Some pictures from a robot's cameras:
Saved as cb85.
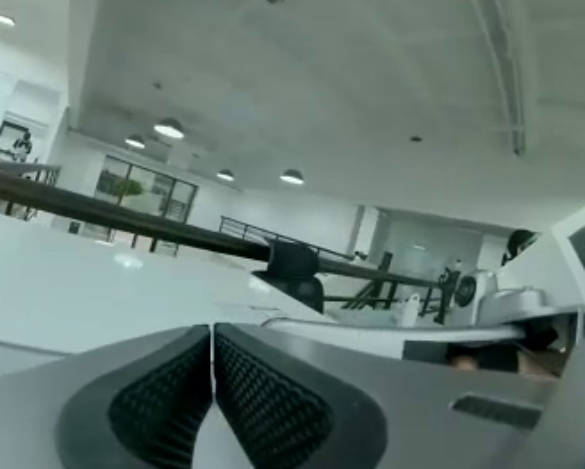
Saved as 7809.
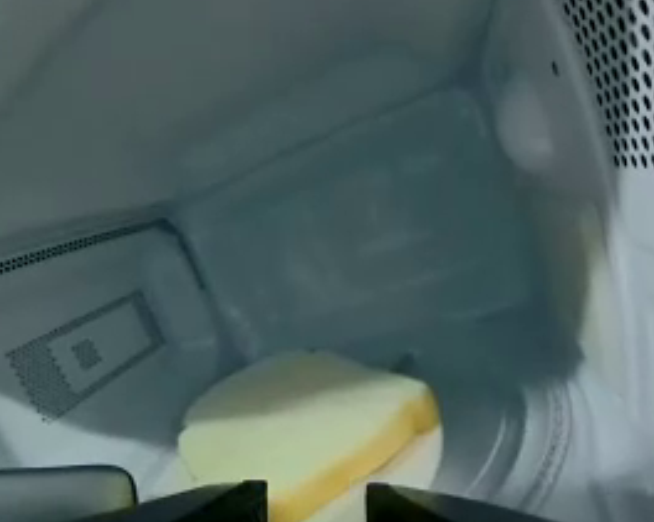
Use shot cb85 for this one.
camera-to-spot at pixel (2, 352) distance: 3.0 inches
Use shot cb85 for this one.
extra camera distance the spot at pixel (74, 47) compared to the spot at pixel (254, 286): 39.2 inches
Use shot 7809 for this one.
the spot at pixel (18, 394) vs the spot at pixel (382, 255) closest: the spot at pixel (18, 394)
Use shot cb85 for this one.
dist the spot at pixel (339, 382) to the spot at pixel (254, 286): 14.3 inches
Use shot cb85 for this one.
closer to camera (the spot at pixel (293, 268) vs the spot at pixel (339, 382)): the spot at pixel (339, 382)
